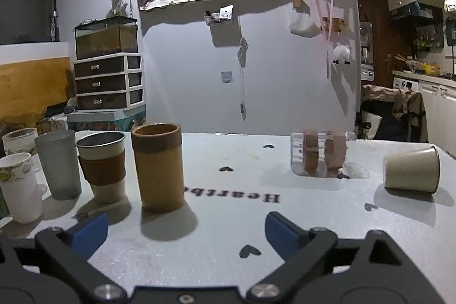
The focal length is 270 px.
- Considering the gripper fingers open to 0.1 metres, is the brown cup at <160, 167> narrow enough to fit between them?
- yes
- The beige paper cup at <411, 169> is fixed in place; which horizontal direction should the brown cup at <160, 167> be shifted to reach it?
- right
